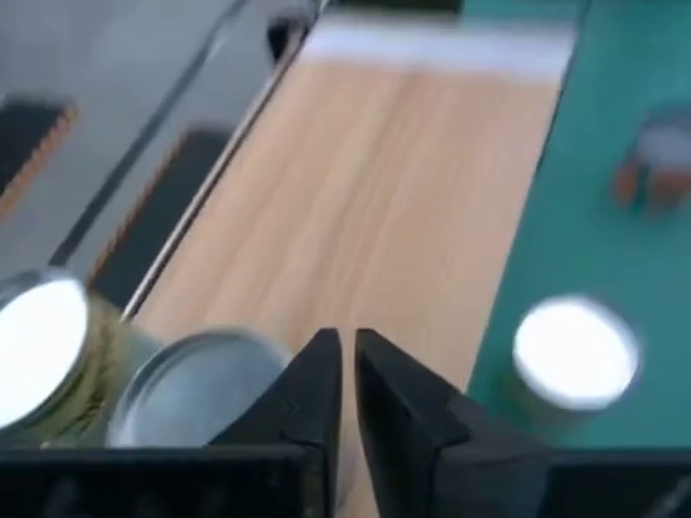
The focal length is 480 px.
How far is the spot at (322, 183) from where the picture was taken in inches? 12.4 inches
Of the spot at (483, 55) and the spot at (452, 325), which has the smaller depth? The spot at (452, 325)
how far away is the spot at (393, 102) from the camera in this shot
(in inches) 13.5 inches
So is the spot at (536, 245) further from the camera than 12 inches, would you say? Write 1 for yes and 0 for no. 1
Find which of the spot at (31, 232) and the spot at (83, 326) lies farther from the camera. The spot at (31, 232)
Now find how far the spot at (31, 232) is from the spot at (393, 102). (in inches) 69.6 inches
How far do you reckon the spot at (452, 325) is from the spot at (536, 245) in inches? 8.4 inches
